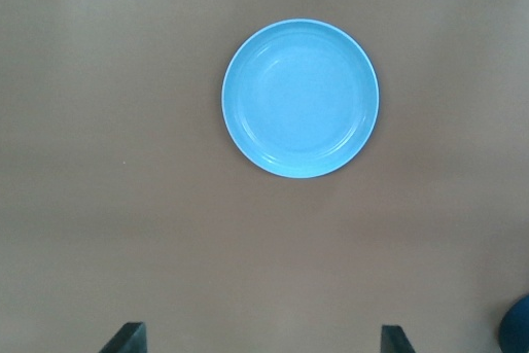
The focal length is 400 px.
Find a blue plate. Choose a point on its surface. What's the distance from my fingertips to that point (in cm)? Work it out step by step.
Where the fingertips would meet: at (267, 334), depth ≈ 16.4 cm
Blue plate: at (298, 85), depth ≈ 51.8 cm
Forward = object depth - fingertip depth = 51.8 - 16.4 = 35.4 cm
Right of the fingertips ≈ 1.7 cm
Down from the fingertips ≈ -19.5 cm
Total distance = sqrt(forward^2 + right^2 + down^2) = sqrt(35.4^2 + 1.7^2 + (-19.5)^2) = 40.5 cm
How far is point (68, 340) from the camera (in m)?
0.657
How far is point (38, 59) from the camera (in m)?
0.521
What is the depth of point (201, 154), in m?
0.554
